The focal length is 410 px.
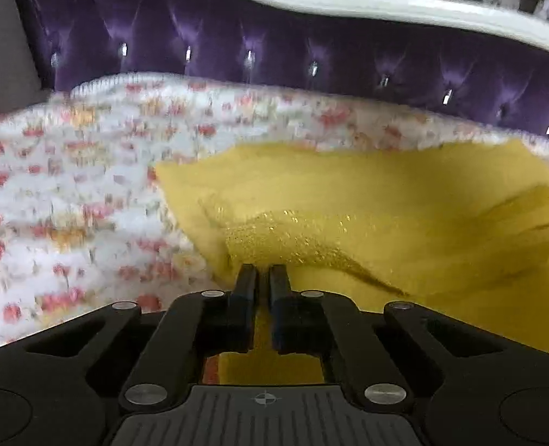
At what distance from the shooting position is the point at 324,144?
401mm

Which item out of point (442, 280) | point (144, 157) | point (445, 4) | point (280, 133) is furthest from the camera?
point (445, 4)

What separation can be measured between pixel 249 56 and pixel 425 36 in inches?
9.69

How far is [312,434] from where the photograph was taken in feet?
0.182

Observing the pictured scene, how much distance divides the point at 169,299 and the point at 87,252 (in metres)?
0.066

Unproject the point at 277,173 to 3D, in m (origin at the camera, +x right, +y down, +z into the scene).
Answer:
(0.002, -0.040, 0.325)

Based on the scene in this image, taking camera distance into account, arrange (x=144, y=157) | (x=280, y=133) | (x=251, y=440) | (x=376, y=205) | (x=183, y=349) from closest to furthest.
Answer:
(x=251, y=440) < (x=183, y=349) < (x=376, y=205) < (x=144, y=157) < (x=280, y=133)

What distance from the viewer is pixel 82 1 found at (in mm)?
466

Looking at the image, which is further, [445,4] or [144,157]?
[445,4]

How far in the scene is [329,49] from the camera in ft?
1.660

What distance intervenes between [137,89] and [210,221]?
0.288 metres

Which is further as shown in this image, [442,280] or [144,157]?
[144,157]

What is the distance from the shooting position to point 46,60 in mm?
490

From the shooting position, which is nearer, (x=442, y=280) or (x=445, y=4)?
(x=442, y=280)

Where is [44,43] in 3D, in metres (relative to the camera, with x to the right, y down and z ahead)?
(-0.334, -0.252, 0.475)

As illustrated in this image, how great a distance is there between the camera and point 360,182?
0.330 metres

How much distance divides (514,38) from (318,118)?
1.077 ft

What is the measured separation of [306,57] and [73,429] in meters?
0.536

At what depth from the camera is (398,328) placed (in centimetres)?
8.7

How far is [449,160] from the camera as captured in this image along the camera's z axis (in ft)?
1.320

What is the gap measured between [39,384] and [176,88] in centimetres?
45.9

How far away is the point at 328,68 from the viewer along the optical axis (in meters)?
0.516

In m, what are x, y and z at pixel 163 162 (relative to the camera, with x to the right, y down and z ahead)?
(-0.097, -0.052, 0.343)
